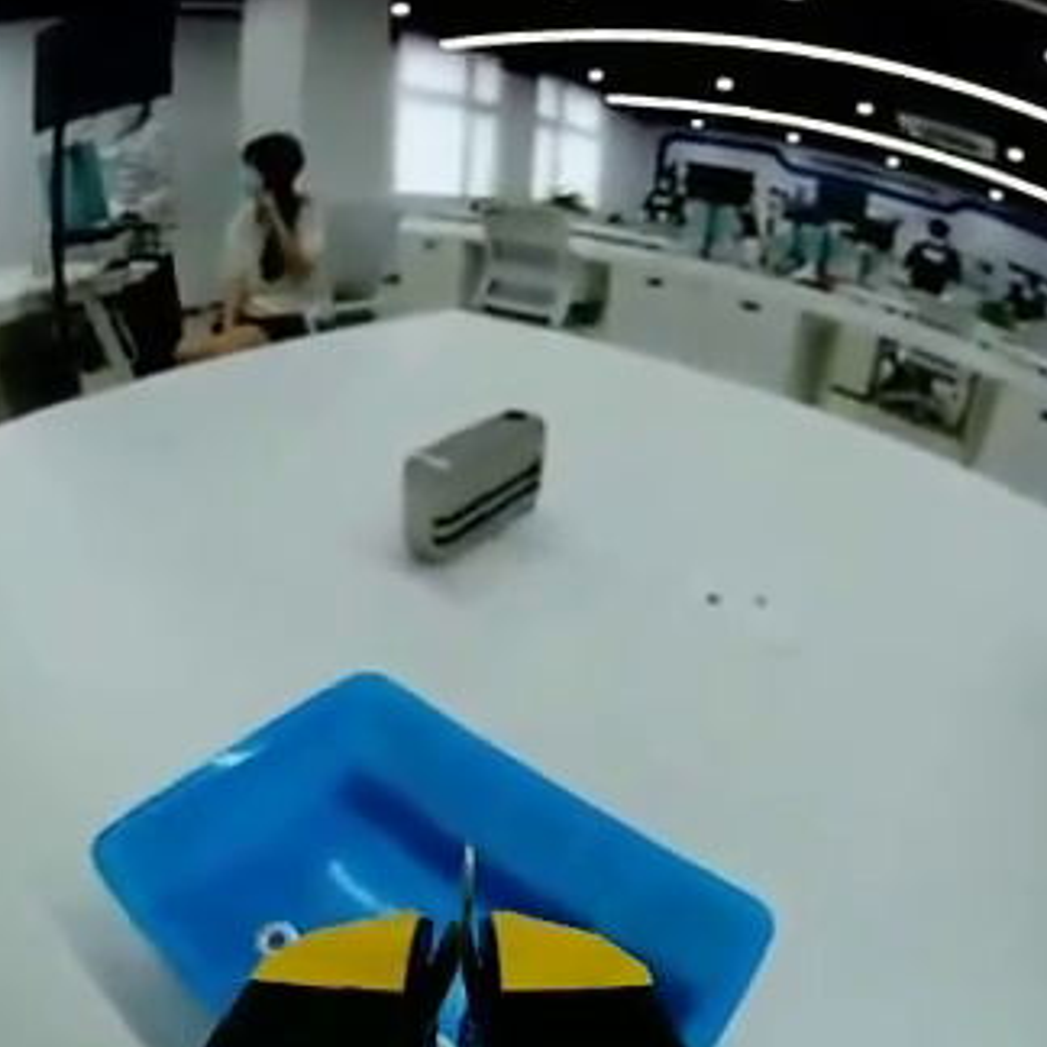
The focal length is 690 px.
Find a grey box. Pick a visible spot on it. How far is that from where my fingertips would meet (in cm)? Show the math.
Where the fingertips would meet: pixel (467, 899), depth ≈ 12.5 cm
Grey box: pixel (473, 479), depth ≈ 40.0 cm
Forward = object depth - fingertip depth = 40.0 - 12.5 = 27.5 cm
Right of the fingertips ≈ 1.1 cm
Down from the fingertips ≈ -12.5 cm
Total distance = √(forward² + right² + down²) = √(27.5² + 1.1² + (-12.5)²) = 30.2 cm
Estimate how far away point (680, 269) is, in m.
2.299
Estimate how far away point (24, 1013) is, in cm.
16.3
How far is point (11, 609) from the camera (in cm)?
34.7
